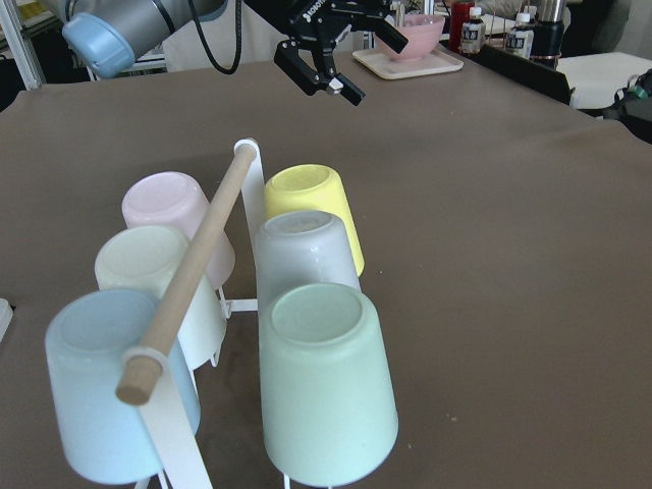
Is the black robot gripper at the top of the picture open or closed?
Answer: It is open
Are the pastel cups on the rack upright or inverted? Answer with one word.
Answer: Inverted
Could you estimate how far point [535, 306] is from the camera in mm?
Answer: 447 mm.
Please report the distance between the lens and point [308, 347]. Report lengths in mm.
Answer: 209 mm.
Identify whichever of the rack at [187, 274] and point [604, 155] lies farther from the camera.
Answer: Point [604, 155].
How far off is point [605, 431] from point [559, 108] in mm?
Answer: 715 mm.
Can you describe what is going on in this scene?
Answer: A white rack with a wooden handle stands on a brown tabletop, holding pastel cups in two rows. A robot arm with a black gripper reaches in from the top. Behind it are a pink bowl on a tray, some bottles and other items.
